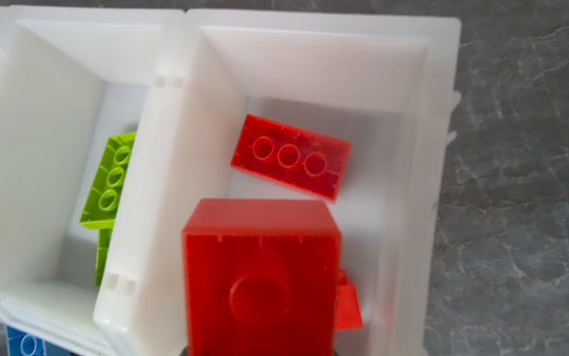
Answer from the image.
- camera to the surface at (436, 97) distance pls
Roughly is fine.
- ~5 inches
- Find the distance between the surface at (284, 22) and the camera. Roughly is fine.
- ~6 inches
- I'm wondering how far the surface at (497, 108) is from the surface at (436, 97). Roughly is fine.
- ~4 inches
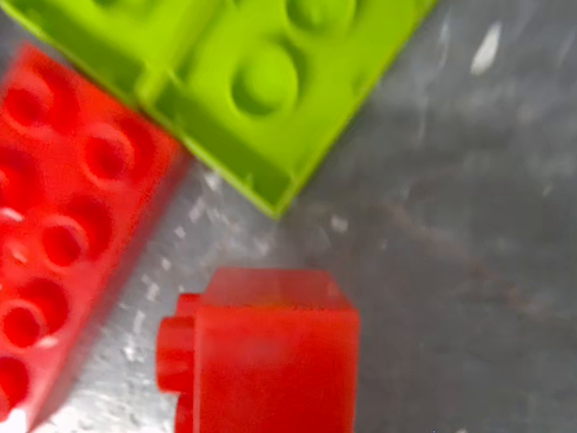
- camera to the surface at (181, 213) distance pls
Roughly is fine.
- ~5 inches
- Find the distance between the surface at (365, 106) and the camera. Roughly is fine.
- ~4 inches
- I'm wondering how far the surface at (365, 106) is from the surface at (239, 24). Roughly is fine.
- ~1 inch
